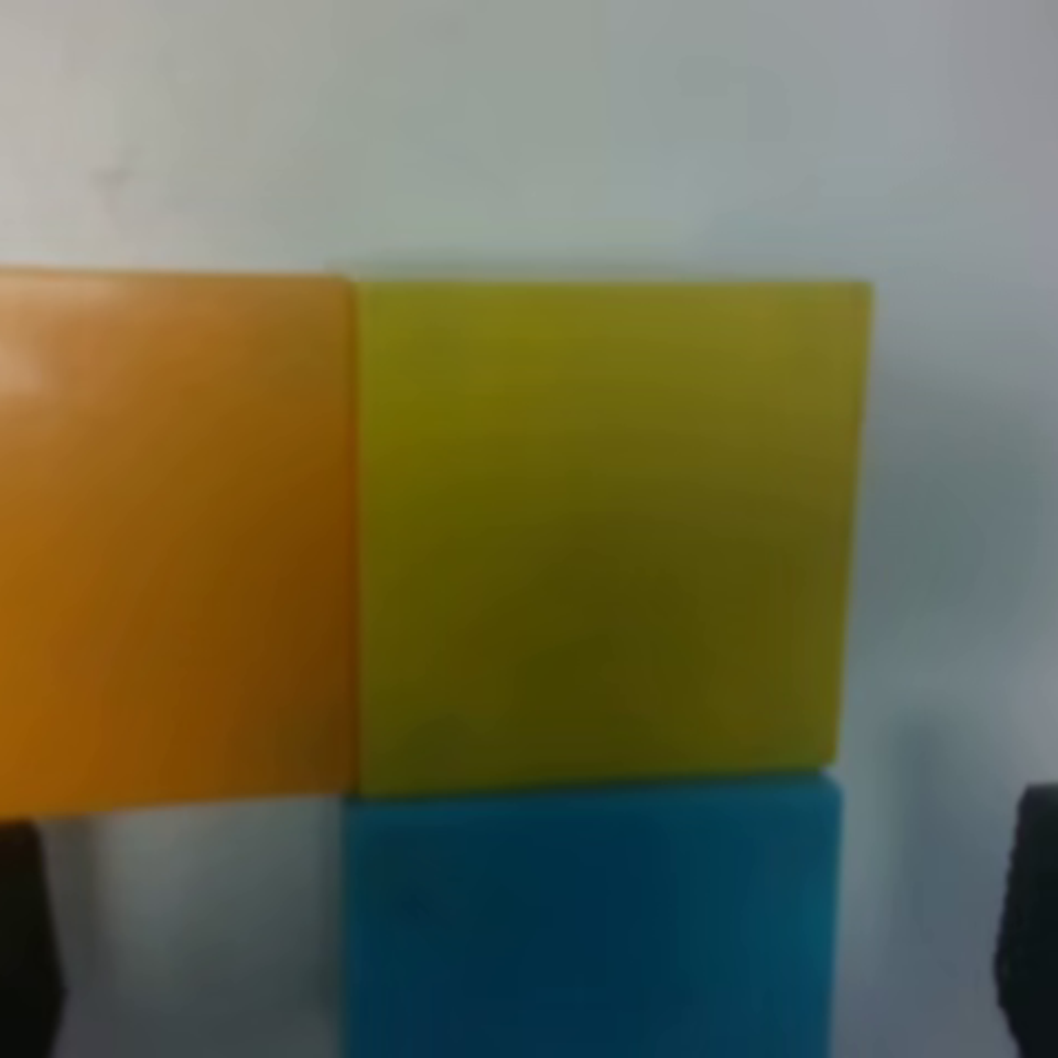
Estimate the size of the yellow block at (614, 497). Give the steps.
Real size ~ 3.9 cm
Edge pixels: (614, 285), (614, 779)
Apparent size = 779 - 285 = 494 px
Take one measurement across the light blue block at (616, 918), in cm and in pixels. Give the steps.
Real size ~ 4.0 cm
Edge pixels: (347, 918), (834, 918)
Apparent size = 834 - 347 = 487 px
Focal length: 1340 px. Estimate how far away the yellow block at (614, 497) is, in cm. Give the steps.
Depth = focal length * real size / apparent size = 1340 * 3.9 / 494 = 10.6 cm
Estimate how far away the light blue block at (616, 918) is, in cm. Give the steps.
Depth = focal length * real size / apparent size = 1340 * 4.0 / 487 = 11.0 cm
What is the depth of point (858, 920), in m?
0.15
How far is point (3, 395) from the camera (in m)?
0.10
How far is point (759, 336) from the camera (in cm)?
10.4
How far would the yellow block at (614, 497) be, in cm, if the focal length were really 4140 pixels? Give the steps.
Depth = focal length * real size / apparent size = 4140 * 3.9 / 494 = 32.7 cm
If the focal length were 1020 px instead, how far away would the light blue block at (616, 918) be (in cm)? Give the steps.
Depth = focal length * real size / apparent size = 1020 * 4.0 / 487 = 8.4 cm
